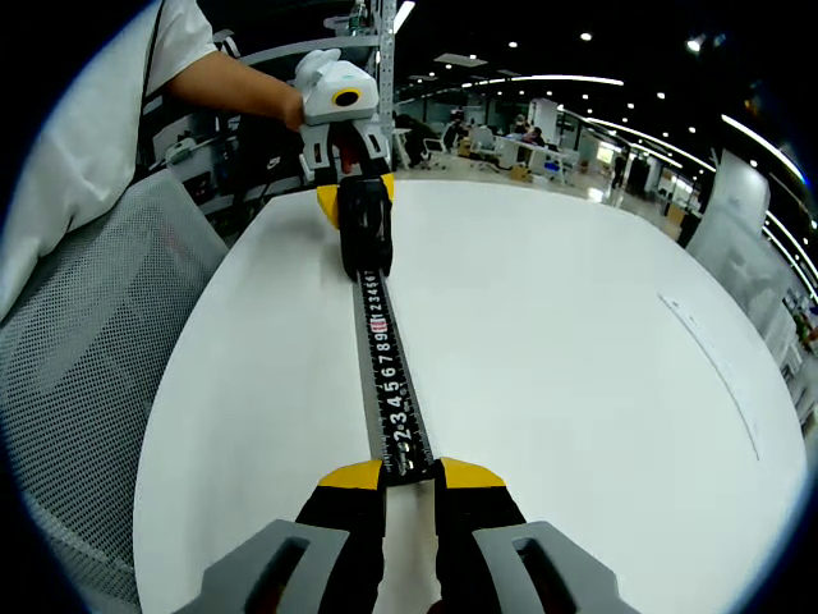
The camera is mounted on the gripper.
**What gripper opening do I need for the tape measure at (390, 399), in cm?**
3

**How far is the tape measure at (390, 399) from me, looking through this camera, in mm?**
147

